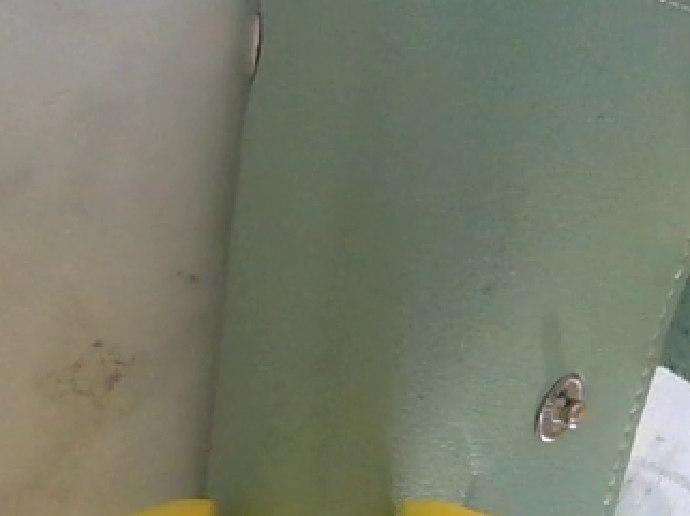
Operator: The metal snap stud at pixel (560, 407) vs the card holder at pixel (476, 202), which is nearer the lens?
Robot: the card holder
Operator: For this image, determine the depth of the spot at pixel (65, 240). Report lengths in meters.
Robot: roughly 0.080 m
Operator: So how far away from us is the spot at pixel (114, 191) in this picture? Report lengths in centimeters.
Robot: roughly 8.2 cm
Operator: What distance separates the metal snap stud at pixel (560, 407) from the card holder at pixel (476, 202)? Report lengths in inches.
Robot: roughly 1.5 in
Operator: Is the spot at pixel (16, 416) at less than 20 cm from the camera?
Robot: yes
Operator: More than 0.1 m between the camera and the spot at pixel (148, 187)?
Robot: no
